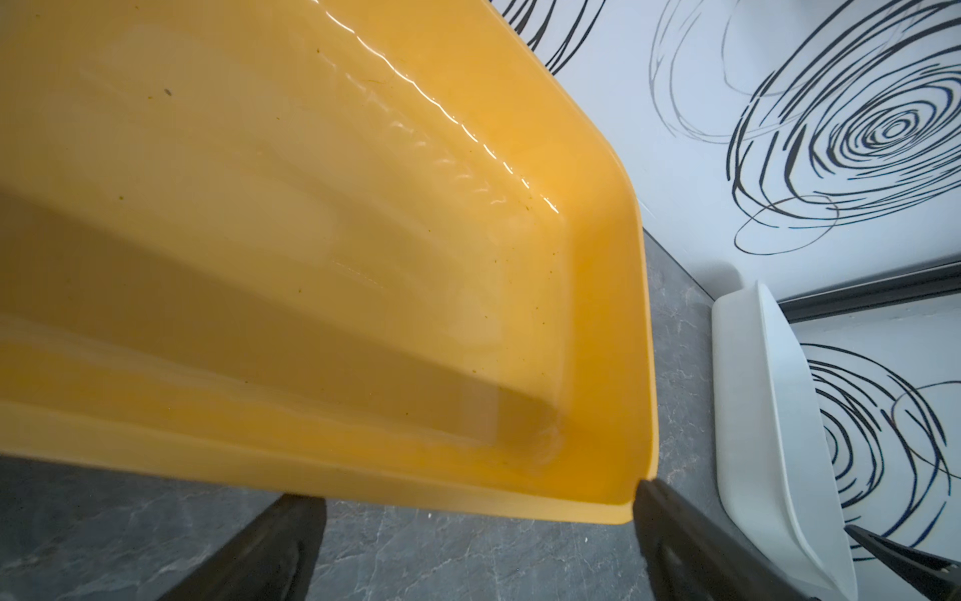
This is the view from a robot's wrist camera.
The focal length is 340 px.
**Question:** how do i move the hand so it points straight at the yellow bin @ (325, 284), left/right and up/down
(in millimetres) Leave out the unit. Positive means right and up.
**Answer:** [-74, +21]

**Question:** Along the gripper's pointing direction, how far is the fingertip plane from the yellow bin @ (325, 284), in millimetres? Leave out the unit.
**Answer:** 89

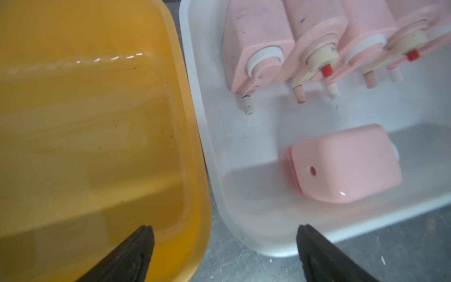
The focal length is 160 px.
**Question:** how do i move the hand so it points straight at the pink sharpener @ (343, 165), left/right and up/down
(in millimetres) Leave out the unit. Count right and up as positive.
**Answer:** [+94, +18]

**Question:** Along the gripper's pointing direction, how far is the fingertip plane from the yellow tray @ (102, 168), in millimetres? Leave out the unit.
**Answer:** 82

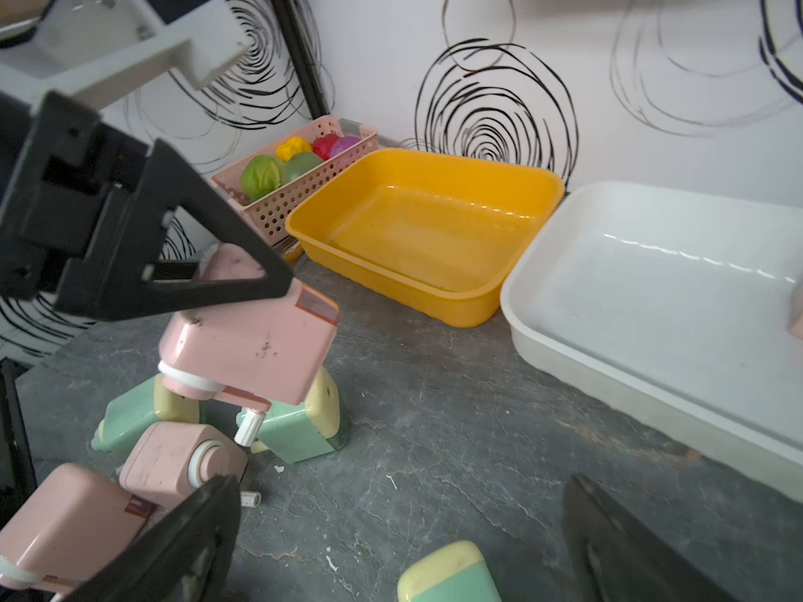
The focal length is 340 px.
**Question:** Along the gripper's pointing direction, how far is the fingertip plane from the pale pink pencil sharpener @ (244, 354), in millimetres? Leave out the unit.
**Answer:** 81

